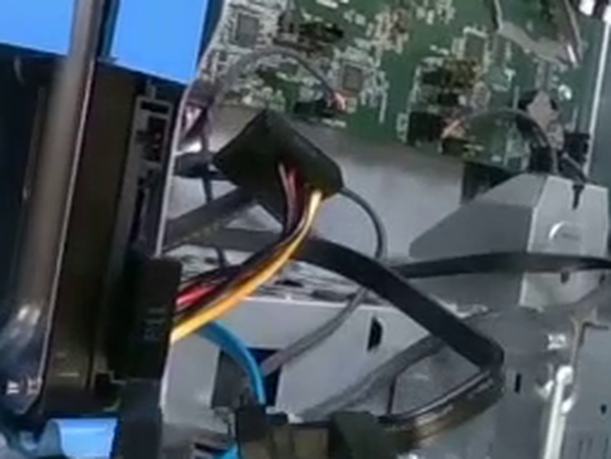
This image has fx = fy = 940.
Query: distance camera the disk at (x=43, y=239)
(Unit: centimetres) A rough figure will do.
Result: Roughly 17 cm
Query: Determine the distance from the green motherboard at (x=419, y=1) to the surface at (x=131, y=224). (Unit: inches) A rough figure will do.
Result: Roughly 11 in
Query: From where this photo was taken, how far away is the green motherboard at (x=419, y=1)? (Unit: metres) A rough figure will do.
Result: Roughly 0.42 m
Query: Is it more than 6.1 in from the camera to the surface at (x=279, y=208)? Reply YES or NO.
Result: YES
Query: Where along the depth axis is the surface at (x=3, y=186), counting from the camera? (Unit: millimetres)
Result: Roughly 181 mm
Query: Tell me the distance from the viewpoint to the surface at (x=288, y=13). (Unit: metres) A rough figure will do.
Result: Roughly 0.37 m
